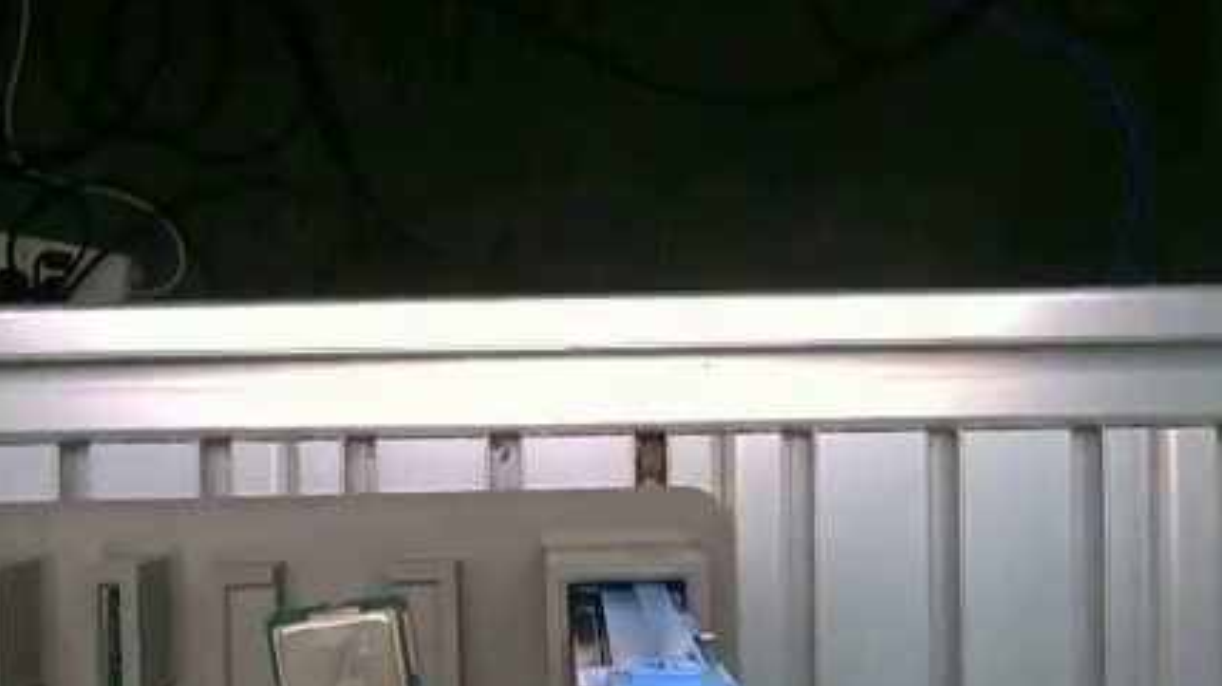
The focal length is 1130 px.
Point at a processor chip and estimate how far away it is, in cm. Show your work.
Location: (346, 664)
Endpoints: (279, 683), (415, 666)
Span in the image = √((415 − 279)² + (683 − 666)²) = 137 px
Actual span ≈ 3.5 cm
Depth = focal length × actual span / span in the image = 1130 × 3.5 / 137 = 28.9 cm
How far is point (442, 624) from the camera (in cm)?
29.3
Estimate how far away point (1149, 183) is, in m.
1.117
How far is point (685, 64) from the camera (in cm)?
111.6
